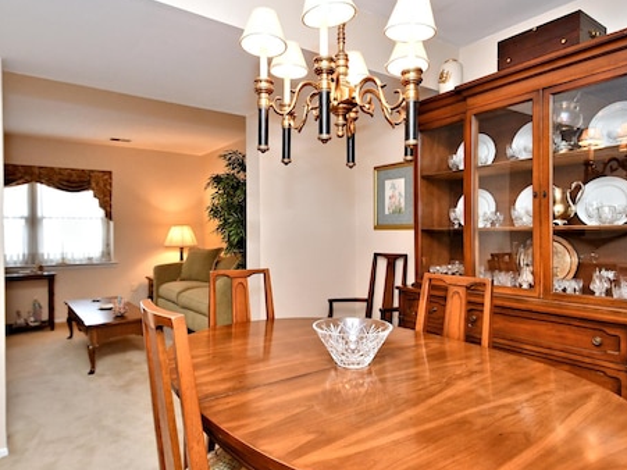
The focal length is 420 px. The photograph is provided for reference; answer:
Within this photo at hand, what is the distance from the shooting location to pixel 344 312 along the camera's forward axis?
3.78 m

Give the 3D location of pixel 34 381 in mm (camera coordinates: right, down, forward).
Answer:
(-2291, 1209, 3452)

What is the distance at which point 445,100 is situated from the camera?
103 inches

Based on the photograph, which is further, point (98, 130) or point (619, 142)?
point (98, 130)

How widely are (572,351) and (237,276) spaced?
1625 millimetres

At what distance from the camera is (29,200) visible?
559 centimetres

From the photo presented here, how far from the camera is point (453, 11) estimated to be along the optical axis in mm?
2459

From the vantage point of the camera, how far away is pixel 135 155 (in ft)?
20.4

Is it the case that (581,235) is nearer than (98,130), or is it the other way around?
(581,235)

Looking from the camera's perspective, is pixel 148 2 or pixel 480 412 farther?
pixel 148 2

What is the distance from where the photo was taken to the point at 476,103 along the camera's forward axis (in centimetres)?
241

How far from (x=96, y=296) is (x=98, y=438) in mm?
3858

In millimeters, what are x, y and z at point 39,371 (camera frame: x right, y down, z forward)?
(-2414, 1213, 3712)

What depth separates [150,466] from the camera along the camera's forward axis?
2154 millimetres

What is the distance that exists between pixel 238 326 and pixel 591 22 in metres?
2.24

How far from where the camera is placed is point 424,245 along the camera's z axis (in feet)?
9.12

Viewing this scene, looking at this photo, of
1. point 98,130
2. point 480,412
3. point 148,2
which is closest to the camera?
point 480,412

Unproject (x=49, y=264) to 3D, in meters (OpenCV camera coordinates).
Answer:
(-3.52, 0.41, 5.66)

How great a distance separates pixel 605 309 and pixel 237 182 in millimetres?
3308

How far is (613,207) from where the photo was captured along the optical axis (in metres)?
1.97

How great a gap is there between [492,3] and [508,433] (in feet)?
7.72

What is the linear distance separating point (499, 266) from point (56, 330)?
17.5 ft

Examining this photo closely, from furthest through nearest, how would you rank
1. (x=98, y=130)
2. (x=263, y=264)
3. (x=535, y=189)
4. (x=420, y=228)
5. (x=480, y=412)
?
1. (x=98, y=130)
2. (x=263, y=264)
3. (x=420, y=228)
4. (x=535, y=189)
5. (x=480, y=412)
